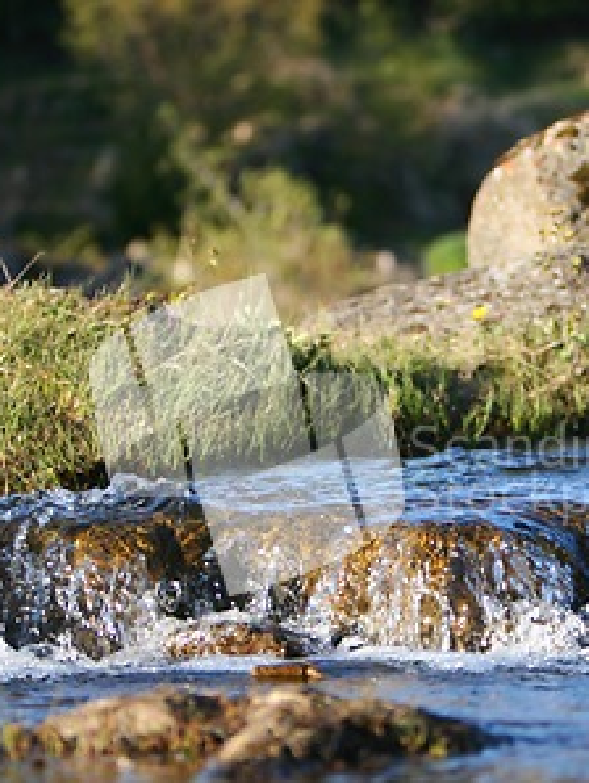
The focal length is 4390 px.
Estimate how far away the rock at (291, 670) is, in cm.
1334.4
